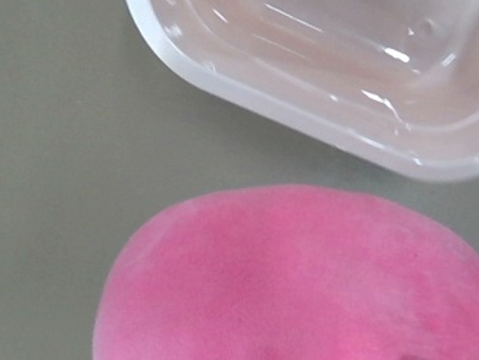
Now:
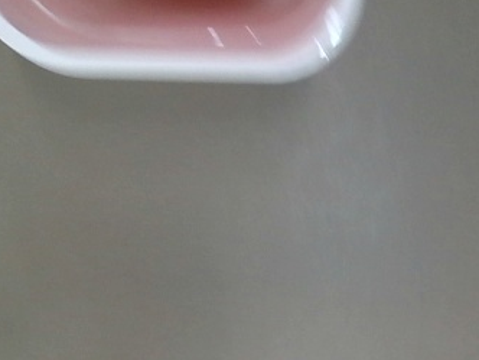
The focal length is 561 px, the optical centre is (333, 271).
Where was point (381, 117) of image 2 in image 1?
[465, 231]
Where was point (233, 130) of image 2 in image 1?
[311, 184]
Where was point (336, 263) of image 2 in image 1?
hidden
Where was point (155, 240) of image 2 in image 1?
hidden
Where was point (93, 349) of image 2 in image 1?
[62, 339]
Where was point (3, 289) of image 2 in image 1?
out of view
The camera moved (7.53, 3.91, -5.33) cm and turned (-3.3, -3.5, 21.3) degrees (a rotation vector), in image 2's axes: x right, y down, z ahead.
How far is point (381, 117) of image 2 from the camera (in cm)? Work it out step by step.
In image 1: (465, 231)
Lens distortion: small
With the camera's turn undone = (465, 231) rotated by (3.3, 3.5, -21.3) degrees = (472, 145)
Disparity in x = 472 - 381 = 91 px
Pixels from centre = 472 - 333 = 139 px
Depth = (focal length * move right - pixels from centre * move ahead) / disparity = (561 * 7.53 - 139 * (-5.33)) / 91 = (4224.33 - (-740.87)) / 91 = 4965.2 / 91 = 54.6 cm
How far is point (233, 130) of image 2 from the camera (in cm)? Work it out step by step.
In image 1: (311, 184)
Lens distortion: small
With the camera's turn undone = (311, 184) rotated by (3.3, 3.5, -21.3) degrees = (308, 159)
Disparity in x = 308 - 233 = 75 px
Pixels from centre = 308 - 333 = -25 px
Depth = (focal length * move right - pixels from centre * move ahead) / disparity = (561 * 7.53 - (-25) * (-5.33)) / 75 = (4224.33 - 133.25) / 75 = 4091.08 / 75 = 54.5 cm
